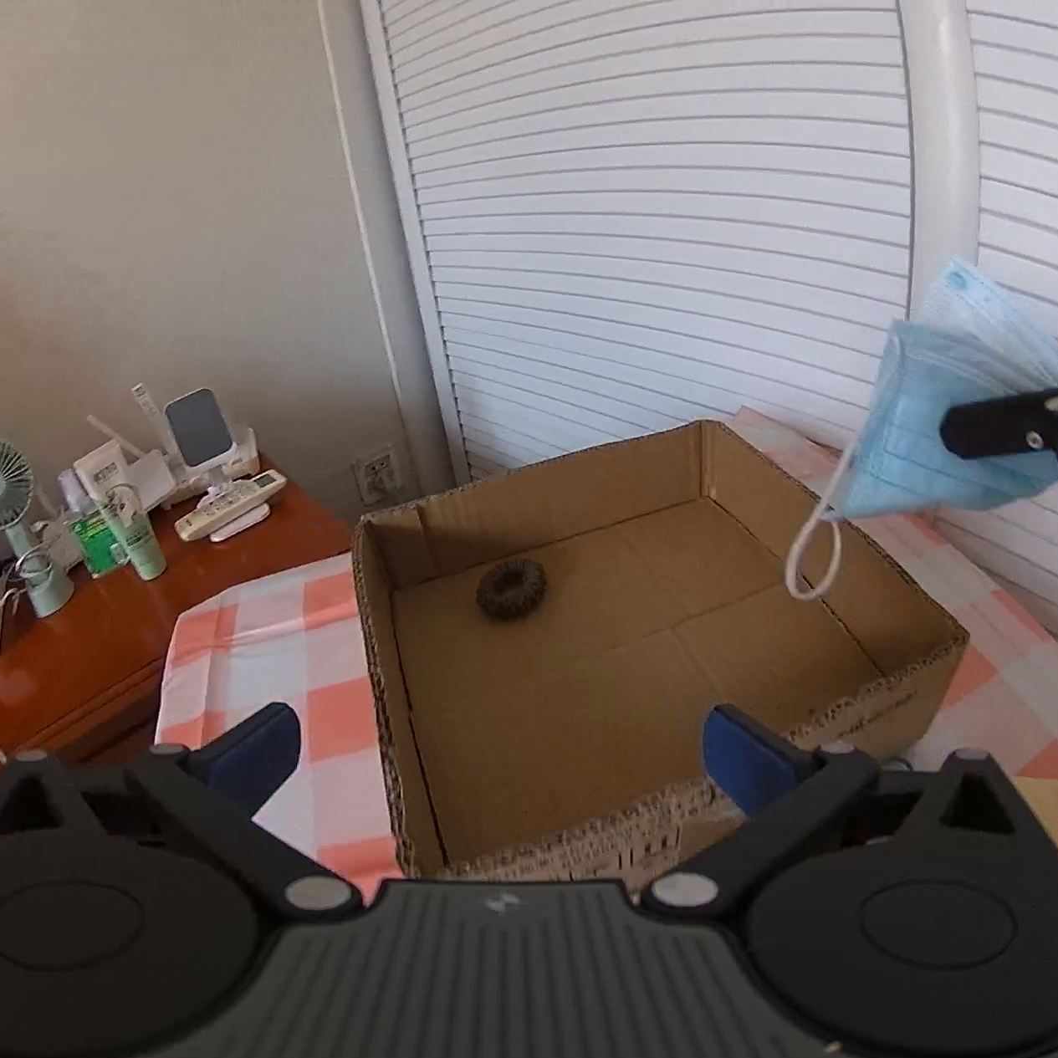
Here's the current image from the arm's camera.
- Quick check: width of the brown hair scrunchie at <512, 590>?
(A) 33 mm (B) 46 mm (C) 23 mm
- (B) 46 mm
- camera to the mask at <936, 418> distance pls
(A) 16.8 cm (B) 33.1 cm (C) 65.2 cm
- (A) 16.8 cm
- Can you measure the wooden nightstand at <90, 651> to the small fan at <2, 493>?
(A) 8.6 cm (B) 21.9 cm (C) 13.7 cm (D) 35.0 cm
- (B) 21.9 cm
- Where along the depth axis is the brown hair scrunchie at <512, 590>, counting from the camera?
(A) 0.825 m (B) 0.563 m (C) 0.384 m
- (C) 0.384 m
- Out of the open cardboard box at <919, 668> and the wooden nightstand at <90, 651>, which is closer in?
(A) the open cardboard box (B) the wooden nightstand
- (A) the open cardboard box
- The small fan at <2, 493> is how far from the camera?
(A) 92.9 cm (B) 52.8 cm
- (B) 52.8 cm
